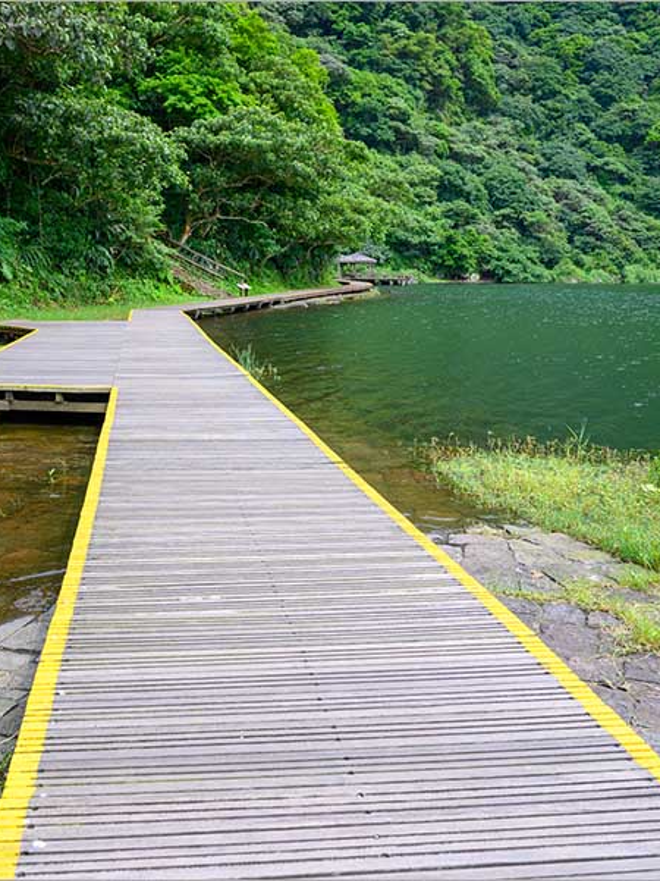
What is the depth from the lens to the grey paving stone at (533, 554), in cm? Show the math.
Opposite edges: (510, 548), (564, 562)
Actual span across the line of sight ≈ 36.5 cm
Span in the image = √((564 - 510)² + (562 - 548)²) = 56 px
Focal length ≈ 770 px
Distance = focal length × actual span / span in the image = 770 × 36.5 / 56 = 501.9 cm
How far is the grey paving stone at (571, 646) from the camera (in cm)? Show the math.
Opposite edges: (540, 637), (611, 641)
Actual span across the line of sight ≈ 33.6 cm
Span in the image = √((611 - 540)² + (641 - 637)²) = 71 px
Distance = focal length × actual span / span in the image = 770 × 33.6 / 71 = 364.4 cm
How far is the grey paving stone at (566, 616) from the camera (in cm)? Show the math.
Opposite edges: (541, 616), (586, 616)
Actual span across the line of sight ≈ 23.0 cm
Span in the image = 586 - 541 = 45 px
Distance = focal length × actual span / span in the image = 770 × 23.0 / 45 = 393.6 cm
